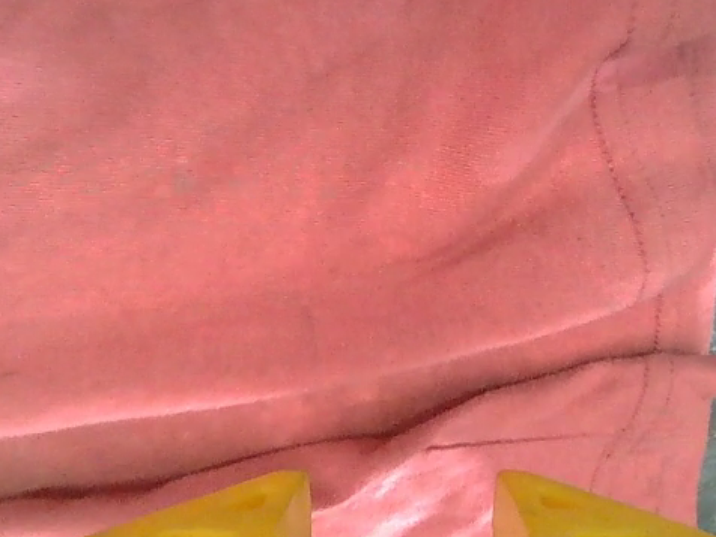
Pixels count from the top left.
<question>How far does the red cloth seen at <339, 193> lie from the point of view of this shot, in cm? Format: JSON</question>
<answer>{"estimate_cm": 13.1}</answer>
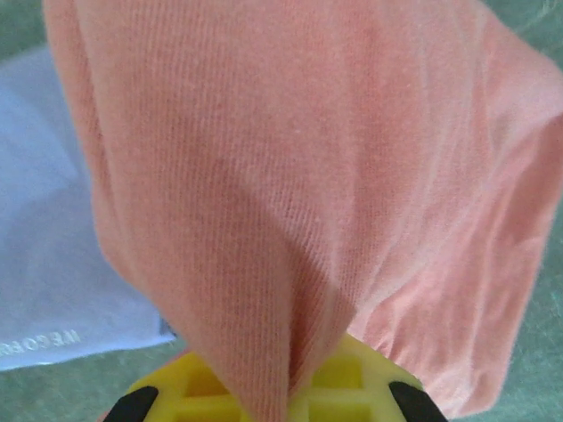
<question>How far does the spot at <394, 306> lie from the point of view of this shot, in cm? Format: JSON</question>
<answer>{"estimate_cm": 21.7}</answer>
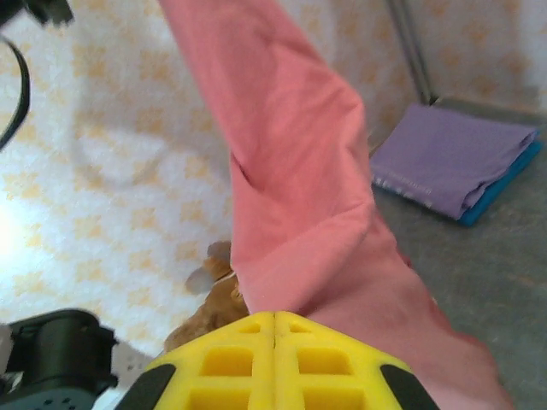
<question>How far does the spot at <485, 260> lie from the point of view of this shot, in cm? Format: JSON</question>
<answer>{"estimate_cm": 53.1}</answer>
